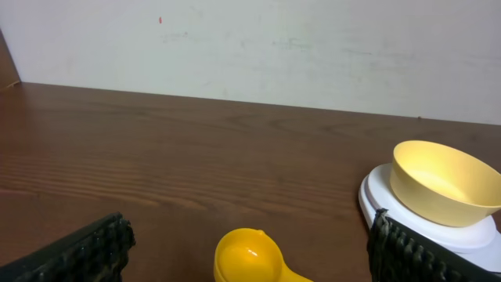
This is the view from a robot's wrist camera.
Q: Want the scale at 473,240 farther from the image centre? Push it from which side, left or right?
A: left
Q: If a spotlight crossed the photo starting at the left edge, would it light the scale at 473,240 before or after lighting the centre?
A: after
